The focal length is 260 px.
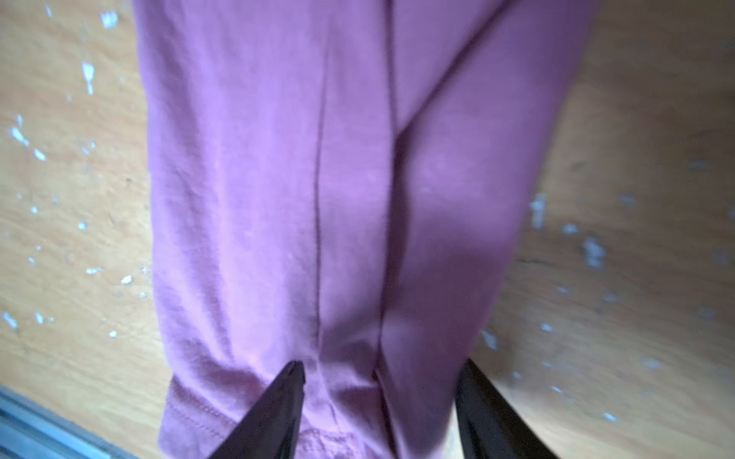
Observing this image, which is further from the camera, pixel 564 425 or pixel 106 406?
pixel 106 406

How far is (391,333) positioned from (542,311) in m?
0.06

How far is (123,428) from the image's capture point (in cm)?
15.9

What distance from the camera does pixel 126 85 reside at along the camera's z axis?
0.12 meters

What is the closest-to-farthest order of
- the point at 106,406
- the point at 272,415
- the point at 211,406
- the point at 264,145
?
1. the point at 272,415
2. the point at 264,145
3. the point at 211,406
4. the point at 106,406

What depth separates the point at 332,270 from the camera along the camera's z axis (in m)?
0.09

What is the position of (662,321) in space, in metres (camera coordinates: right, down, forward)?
(0.107, 0.032, 0.094)

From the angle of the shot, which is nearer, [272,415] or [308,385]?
[272,415]

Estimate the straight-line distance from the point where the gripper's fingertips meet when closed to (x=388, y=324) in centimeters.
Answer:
1.8

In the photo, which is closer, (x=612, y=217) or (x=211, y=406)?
(x=612, y=217)

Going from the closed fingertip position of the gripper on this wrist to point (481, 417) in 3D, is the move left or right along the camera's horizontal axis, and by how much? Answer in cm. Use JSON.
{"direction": "right", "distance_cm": 3.1}

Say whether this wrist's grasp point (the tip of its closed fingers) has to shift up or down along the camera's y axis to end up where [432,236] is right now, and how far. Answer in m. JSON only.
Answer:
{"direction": "up", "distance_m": 0.048}

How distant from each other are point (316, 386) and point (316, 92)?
105 mm

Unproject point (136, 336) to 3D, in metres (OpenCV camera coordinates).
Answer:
(-0.130, 0.056, 0.143)

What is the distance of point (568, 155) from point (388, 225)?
2.66 inches

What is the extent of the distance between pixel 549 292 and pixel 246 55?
5.36 inches

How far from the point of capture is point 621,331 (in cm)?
9.7

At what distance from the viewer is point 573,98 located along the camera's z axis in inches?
3.44

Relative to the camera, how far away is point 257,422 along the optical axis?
6.5cm

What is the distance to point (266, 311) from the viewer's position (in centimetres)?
10.6

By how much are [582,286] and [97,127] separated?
225 mm

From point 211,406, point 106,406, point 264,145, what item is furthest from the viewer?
point 106,406

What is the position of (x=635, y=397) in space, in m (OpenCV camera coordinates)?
(0.104, 0.062, 0.100)

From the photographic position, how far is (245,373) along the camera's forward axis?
0.12 metres

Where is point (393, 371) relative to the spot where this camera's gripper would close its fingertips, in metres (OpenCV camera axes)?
(0.009, 0.001, 0.004)

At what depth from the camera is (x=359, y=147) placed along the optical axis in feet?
0.27
